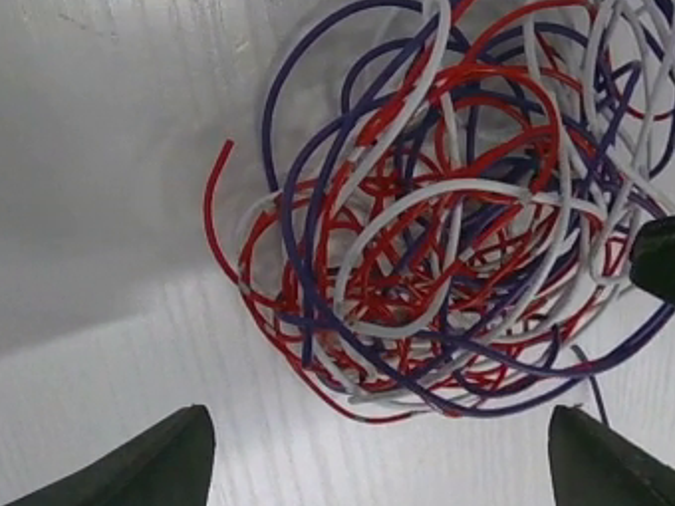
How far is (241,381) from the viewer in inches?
7.52

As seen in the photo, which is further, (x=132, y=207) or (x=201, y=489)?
(x=132, y=207)

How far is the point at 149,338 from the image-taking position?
0.178m

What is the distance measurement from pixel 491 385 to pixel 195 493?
0.084 meters

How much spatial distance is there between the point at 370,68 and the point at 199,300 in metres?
0.064

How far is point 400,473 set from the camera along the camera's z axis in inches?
8.71

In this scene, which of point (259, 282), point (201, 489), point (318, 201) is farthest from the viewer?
point (259, 282)

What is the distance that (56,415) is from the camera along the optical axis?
0.578 feet

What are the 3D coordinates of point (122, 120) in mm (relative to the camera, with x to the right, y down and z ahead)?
(-43, -26, 160)

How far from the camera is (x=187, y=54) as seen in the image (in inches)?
6.31

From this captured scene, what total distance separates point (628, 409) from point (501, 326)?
0.350 feet

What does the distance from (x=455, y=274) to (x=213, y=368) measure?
0.062 m

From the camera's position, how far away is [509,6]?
181mm

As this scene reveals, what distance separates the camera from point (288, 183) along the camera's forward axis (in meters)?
0.170

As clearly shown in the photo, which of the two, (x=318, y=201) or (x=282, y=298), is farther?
(x=282, y=298)

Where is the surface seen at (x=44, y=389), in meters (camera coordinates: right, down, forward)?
(-0.066, 0.031, 0.173)

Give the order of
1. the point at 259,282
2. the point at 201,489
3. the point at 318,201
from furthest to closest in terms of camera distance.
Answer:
the point at 259,282 > the point at 318,201 > the point at 201,489

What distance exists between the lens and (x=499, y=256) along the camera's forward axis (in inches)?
6.91

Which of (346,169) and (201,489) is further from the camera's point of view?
(346,169)

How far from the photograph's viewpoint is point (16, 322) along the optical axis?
0.166 metres

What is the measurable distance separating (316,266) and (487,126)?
0.055 m

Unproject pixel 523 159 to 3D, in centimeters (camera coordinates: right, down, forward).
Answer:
(4.1, -2.1, 17.6)

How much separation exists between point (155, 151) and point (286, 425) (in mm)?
78
